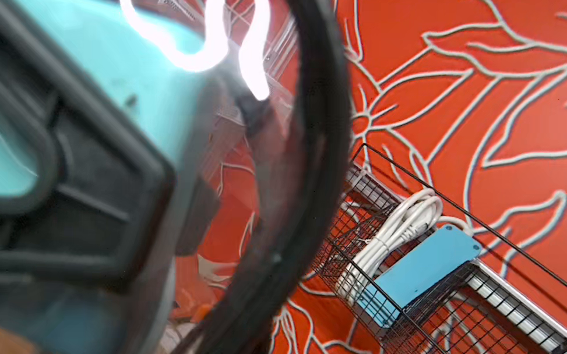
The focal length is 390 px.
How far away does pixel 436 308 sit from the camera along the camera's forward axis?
0.588m

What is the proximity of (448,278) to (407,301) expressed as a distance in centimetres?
5.8

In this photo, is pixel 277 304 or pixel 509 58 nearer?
pixel 277 304

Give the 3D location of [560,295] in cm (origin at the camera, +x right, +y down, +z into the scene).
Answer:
(31.8, 13.8, 55.4)

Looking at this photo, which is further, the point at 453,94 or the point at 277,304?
the point at 453,94

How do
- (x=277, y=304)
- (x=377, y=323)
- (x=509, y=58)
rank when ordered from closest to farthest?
(x=277, y=304), (x=377, y=323), (x=509, y=58)

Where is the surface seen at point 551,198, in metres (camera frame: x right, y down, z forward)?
(0.316, 0.032, 0.583)

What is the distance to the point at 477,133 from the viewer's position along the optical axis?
64.4 centimetres

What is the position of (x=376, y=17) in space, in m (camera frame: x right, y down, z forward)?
(0.145, -0.248, 0.771)

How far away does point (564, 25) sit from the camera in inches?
24.59

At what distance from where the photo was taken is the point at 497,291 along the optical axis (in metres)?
0.556

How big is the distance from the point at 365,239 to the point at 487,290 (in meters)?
0.167

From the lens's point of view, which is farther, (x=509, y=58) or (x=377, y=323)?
(x=509, y=58)

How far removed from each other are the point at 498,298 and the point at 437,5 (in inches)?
16.54

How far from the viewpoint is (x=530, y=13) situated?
649 mm

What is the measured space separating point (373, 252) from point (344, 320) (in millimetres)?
186

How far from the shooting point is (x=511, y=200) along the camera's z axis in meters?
0.602

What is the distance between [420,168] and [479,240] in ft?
0.412

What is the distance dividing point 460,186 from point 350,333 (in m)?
0.260

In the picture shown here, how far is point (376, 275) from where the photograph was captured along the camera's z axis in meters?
0.563

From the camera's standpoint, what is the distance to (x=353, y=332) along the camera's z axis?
66.5 cm

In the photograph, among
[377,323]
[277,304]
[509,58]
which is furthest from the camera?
[509,58]

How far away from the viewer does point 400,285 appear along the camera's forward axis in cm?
51.5
